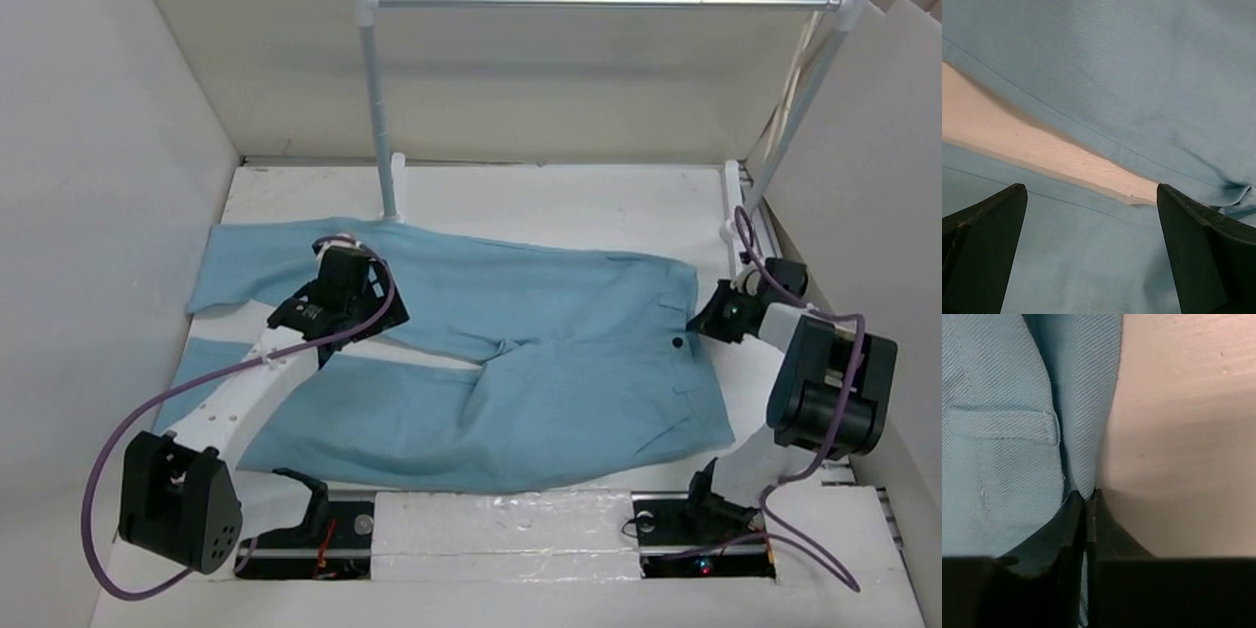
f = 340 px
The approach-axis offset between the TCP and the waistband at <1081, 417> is 16 millimeters.
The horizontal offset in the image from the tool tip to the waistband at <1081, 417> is 2 millimeters left.
